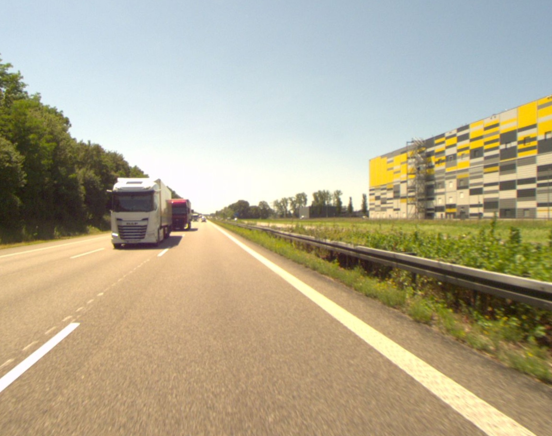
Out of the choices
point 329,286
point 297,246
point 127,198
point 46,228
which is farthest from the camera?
point 46,228

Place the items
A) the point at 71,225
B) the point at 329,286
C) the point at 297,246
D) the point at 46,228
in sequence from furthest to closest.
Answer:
1. the point at 71,225
2. the point at 46,228
3. the point at 297,246
4. the point at 329,286

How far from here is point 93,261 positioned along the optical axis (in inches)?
638

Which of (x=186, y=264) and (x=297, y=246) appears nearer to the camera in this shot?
(x=186, y=264)

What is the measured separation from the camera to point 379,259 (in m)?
9.36

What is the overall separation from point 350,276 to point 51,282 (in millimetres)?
7749

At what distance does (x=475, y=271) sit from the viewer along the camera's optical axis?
20.9 ft

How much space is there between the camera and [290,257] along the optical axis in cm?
1544

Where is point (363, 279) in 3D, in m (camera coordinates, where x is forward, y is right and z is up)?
(10.77, 1.93, -1.47)

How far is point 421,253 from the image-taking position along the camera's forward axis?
834cm

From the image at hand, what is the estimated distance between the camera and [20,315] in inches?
276

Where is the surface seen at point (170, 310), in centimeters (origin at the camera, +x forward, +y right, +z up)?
(754, -196, -166)

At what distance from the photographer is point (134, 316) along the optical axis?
23.2 feet

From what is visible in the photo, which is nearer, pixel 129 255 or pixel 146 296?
pixel 146 296

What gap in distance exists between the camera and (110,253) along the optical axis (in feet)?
65.7

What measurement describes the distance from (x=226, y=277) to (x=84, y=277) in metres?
4.17

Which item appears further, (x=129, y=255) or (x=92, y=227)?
(x=92, y=227)

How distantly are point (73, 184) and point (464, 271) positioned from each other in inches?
2045

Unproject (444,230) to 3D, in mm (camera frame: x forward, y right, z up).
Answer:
(50449, 17257, -1381)

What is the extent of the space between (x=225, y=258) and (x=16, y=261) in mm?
8846

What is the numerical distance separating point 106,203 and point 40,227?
99.2 feet

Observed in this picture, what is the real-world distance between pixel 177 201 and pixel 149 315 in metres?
45.4

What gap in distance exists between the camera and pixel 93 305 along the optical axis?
794cm
